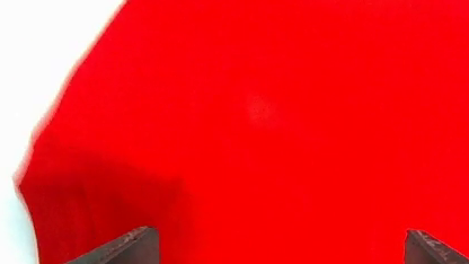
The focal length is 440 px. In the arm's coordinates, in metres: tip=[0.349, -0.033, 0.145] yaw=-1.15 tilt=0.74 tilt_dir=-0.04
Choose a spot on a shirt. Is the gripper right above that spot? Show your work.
Shirt: at (315, 141)
Going straight down, the gripper lands at: (212, 174)
Error right in the picture ≈ 0.063 m
Error up in the picture ≈ 0.016 m
Picture right, in the arm's axes = (cos(yaw), sin(yaw)) = (cos(-1.15), sin(-1.15)) = (0.408, -0.913)
Picture up, in the arm's axes = (-sin(yaw), cos(yaw)) = (0.913, 0.408)
Move = error right × picture right + error up × picture up = 0.063 × (0.408, -0.913) + 0.016 × (0.913, 0.408) = (0.040, -0.051) m
Target = tip + move = (0.349, -0.033) + (0.040, -0.051) = (0.389, -0.084) m
Length of the move = √(0.040² + (-0.051)²) = 0.065 m
Lined up (within 0.02 m)? 0.065 ≥ 0.02, so no
